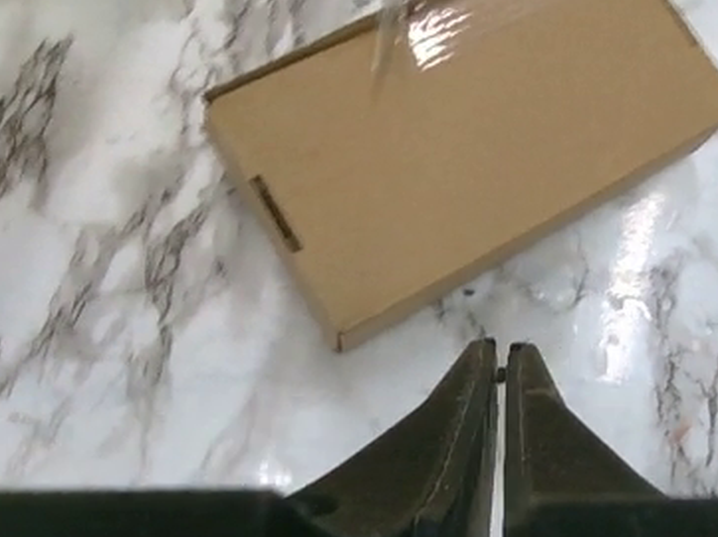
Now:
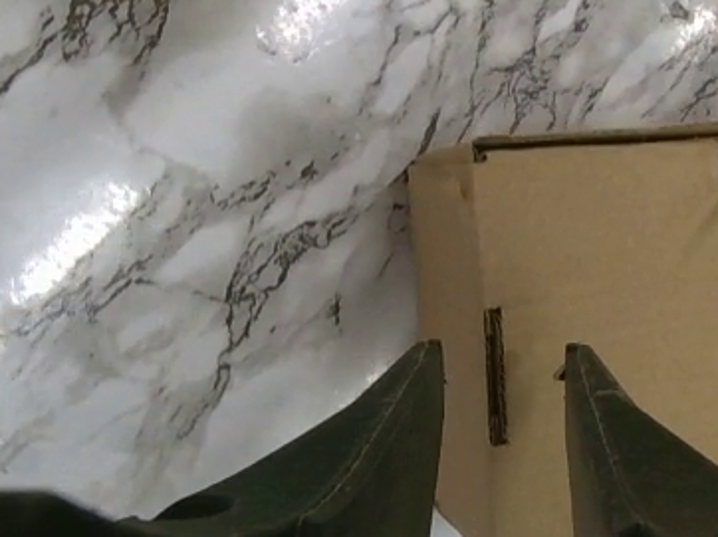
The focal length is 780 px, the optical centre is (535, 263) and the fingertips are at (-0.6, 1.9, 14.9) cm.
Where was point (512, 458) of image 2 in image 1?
[310, 256]
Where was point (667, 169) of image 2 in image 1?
[337, 60]
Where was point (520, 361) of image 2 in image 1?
[291, 200]
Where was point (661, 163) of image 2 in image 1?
[331, 59]
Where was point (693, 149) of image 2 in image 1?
[351, 43]
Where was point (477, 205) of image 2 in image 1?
[219, 129]
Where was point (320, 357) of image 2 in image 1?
[223, 300]
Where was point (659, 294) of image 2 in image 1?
[367, 129]
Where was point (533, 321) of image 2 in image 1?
[287, 176]
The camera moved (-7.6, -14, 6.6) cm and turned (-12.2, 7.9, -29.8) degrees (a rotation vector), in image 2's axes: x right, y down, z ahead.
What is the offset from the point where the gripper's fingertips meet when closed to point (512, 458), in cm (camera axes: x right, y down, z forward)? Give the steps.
Same point in image 1: (310, 256)
Lens distortion: small
With the camera's turn undone = (310, 256) rotated by (12.2, -7.9, 29.8) degrees = (262, -62)
Parallax in y = -62 − 458 = -520 px
Pixels from centre = -62 − 263 = -325 px
Depth = (focal length × move down − pixels from centre × move ahead) / parallax = (780 × (-14) − (-325) × 6.6) / (-520) = (-10920 − (-2145)) / (-520) = -8775 / (-520) = 16.9 cm
Right of the camera = (x − centre x) × depth / focal length = (512 − 535) × 16.9 / 780 = -0.5 cm
Down from the camera = (y − centre y) × depth / focal length = (458 − 263) × 16.9 / 780 = 4.2 cm
Offset = (right, down, depth) − fingertips = (-0.5, 4.2, 16.9) − (-0.6, 1.9, 14.9) = (0.1, 2.3, 2.0) cm
Is that point where the fingertips would close? no
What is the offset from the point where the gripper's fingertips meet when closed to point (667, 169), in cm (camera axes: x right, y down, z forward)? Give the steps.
Same point in image 1: (337, 60)
Lens distortion: small
With the camera's turn undone = (337, 60) rotated by (12.2, -7.9, 29.8) degrees = (390, -250)
Parallax in y = -250 − 169 = -419 px
Pixels from centre = -250 − 263 = -513 px
Depth = (focal length × move down − pixels from centre × move ahead) / parallax = (780 × (-14) − (-513) × 6.6) / (-419) = (-10920 − (-3385.8)) / (-419) = -7534.2 / (-419) = 18.0 cm
Right of the camera = (x − centre x) × depth / focal length = (667 − 535) × 18.0 / 780 = 3.0 cm
Down from the camera = (y − centre y) × depth / focal length = (169 − 263) × 18.0 / 780 = -2.2 cm
Offset = (right, down, depth) − fingertips = (3.0, -2.2, 18.0) − (-0.6, 1.9, 14.9) = (3.6, -4.1, 3.1) cm
Is that point where the fingertips would close? no
